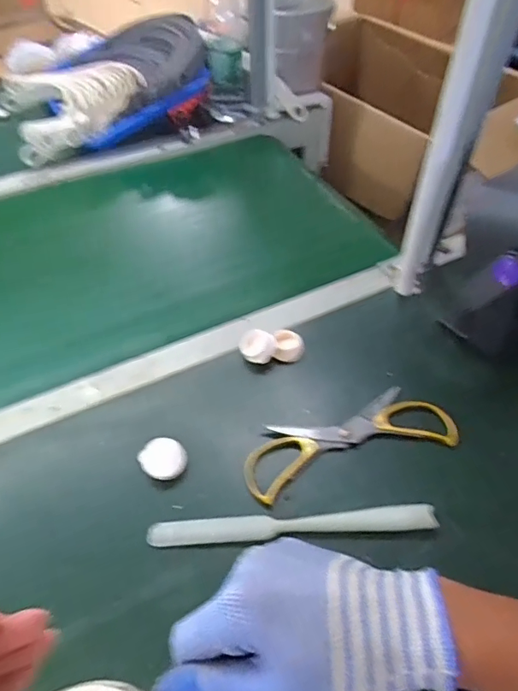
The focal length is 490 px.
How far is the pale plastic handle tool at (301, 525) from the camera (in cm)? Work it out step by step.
Opposite edges: (145, 536), (435, 516)
Actual span across the line of sight ≈ 24.8 cm
Span in pixels = √((435 − 145)² + (536 − 516)²) = 291 px
Depth = focal length × actual span / span in pixels = 490 × 24.8 / 291 = 41.8 cm
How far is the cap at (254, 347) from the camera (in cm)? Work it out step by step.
Opposite edges: (238, 347), (276, 347)
Actual span across the line of sight ≈ 4.2 cm
Span in pixels = 276 − 238 = 38 px
Depth = focal length × actual span / span in pixels = 490 × 4.2 / 38 = 54.2 cm
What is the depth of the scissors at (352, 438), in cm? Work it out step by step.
Opposite edges: (244, 477), (446, 412)
Actual span across the line of sight ≈ 20.5 cm
Span in pixels = √((446 − 244)² + (477 − 412)²) = 212 px
Depth = focal length × actual span / span in pixels = 490 × 20.5 / 212 = 47.4 cm
